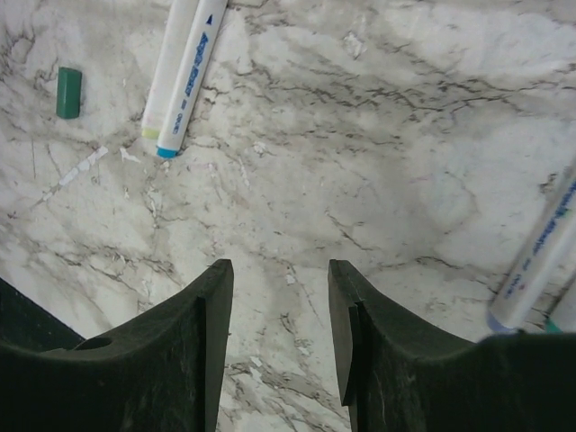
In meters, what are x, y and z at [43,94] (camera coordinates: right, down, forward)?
(-0.168, -0.084, 0.272)

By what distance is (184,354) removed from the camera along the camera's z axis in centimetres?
8.4

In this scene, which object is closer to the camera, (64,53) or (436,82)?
(436,82)

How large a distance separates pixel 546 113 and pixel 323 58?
0.10 m

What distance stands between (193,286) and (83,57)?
20.5cm

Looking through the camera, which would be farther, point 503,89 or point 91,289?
point 91,289

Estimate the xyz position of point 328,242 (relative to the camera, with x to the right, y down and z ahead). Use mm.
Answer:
(21, 14, 202)

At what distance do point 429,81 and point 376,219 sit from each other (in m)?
0.07

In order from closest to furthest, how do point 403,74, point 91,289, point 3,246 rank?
point 403,74, point 91,289, point 3,246

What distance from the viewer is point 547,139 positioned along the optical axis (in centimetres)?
14.7

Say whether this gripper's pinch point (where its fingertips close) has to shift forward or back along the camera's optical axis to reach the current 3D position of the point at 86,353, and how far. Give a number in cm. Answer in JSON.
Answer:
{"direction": "back", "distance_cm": 8.6}

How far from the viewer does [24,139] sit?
0.29 meters

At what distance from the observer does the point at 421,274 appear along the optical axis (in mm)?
184

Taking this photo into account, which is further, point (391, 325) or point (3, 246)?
point (3, 246)

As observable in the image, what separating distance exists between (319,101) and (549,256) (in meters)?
0.12

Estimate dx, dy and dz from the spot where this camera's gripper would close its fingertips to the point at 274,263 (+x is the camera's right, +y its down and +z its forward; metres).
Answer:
(-0.005, 0.007, 0.072)

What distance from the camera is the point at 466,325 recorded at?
0.18 metres

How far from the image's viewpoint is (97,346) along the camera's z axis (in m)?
0.07

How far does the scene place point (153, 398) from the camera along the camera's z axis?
0.07 meters

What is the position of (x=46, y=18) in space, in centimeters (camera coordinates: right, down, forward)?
(-15.4, -12.6, 25.1)

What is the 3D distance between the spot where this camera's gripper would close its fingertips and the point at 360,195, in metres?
0.06

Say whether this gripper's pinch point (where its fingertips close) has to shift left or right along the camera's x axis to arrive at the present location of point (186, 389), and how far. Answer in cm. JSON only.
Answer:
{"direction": "left", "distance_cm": 2.0}

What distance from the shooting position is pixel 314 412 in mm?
238

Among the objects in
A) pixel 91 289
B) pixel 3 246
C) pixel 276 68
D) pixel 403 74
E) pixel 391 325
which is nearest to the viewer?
pixel 391 325

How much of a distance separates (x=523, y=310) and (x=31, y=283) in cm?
37.5

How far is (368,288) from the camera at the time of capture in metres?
0.11
